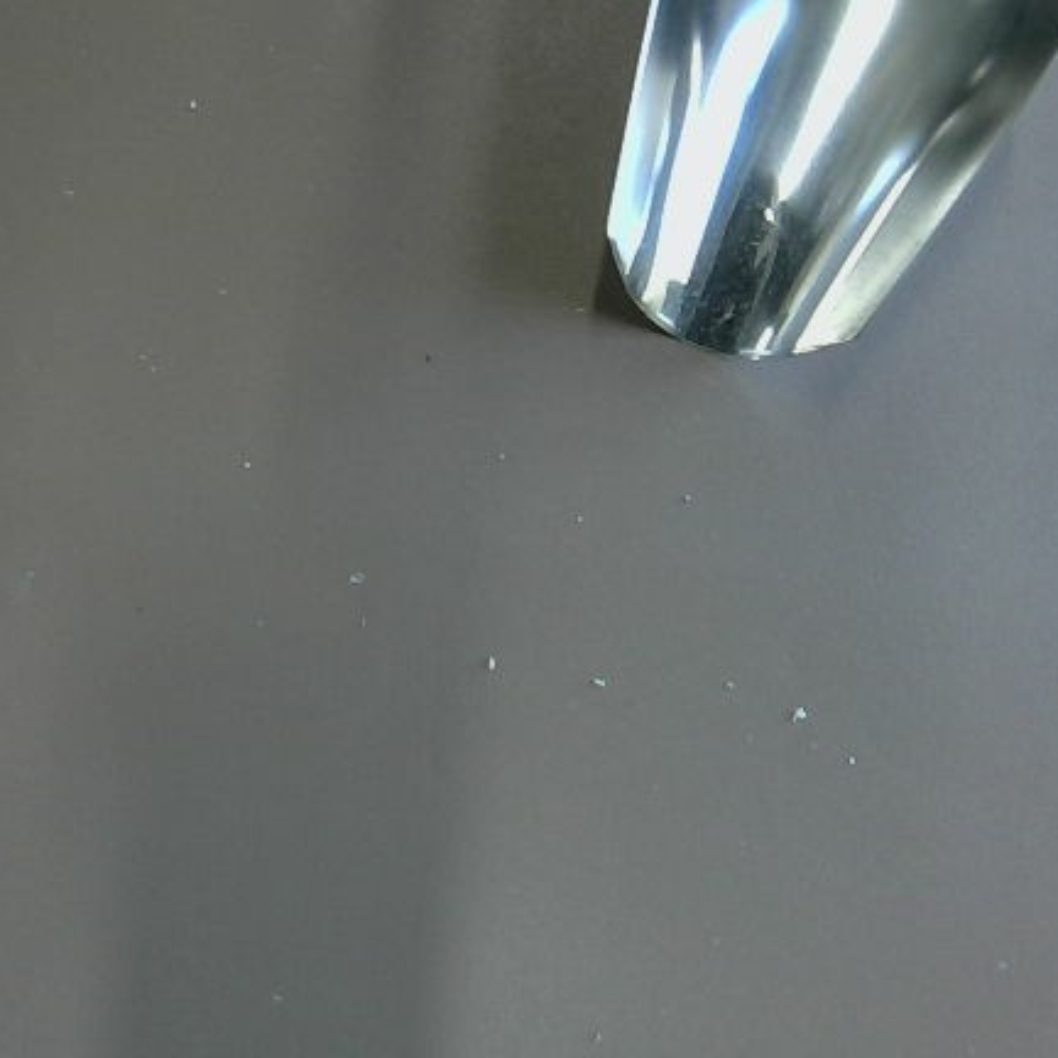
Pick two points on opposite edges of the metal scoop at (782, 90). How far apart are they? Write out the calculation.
True size ≈ 8.7 cm
Edges: (642, 61), (994, 134)
Size in the image = √((994 − 642)² + (134 − 61)²) = 359 px
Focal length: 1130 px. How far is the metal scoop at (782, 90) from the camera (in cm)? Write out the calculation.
Distance from the camera = focal length × true size ÷ size in the image = 1130 × 8.7 ÷ 359 = 27.4 cm
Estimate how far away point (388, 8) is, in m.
0.317
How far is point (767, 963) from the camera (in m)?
0.296
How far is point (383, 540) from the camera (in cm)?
31.0
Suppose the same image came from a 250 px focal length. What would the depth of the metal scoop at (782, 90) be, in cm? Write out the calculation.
Distance from the camera = focal length × true size ÷ size in the image = 250 × 8.7 ÷ 359 = 6.1 cm
